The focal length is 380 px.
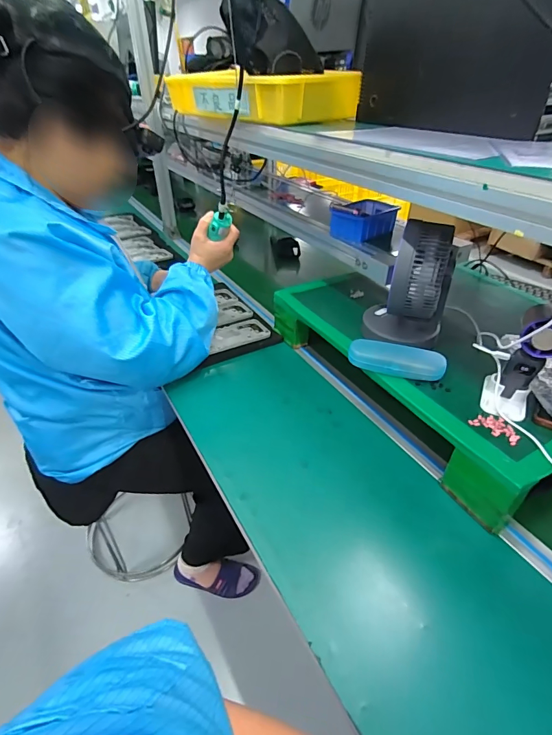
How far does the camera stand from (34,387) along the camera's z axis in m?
0.702

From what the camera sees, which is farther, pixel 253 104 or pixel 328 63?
pixel 328 63

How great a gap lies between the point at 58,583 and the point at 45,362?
0.875 meters

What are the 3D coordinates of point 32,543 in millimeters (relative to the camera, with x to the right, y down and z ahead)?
(-801, 579, 1251)

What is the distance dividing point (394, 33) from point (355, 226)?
1.075 ft

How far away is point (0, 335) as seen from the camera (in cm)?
60.3

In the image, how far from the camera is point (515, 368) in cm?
53.2

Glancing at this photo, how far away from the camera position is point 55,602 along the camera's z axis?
43.25 inches

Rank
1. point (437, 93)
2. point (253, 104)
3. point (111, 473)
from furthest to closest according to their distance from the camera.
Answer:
1. point (111, 473)
2. point (253, 104)
3. point (437, 93)

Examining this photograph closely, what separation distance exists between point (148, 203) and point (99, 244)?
1580 millimetres

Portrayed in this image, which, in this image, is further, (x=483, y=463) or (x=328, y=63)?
(x=328, y=63)

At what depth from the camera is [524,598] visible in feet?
1.511

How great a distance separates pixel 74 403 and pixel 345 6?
3.468ft

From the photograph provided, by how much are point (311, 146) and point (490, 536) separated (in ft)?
2.251

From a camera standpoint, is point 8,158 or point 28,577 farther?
point 28,577

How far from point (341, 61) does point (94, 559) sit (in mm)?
1548

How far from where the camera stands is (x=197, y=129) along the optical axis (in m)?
1.016

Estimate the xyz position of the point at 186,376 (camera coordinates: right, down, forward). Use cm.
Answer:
(-18.2, 1.9, 77.2)

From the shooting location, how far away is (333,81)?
739 mm

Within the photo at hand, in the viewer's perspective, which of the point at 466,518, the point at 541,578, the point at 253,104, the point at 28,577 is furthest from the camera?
the point at 28,577

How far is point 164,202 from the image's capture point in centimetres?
137.1

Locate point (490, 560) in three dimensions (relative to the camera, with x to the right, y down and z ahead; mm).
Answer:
(281, 254, 499)

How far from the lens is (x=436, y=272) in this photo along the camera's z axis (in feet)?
1.981
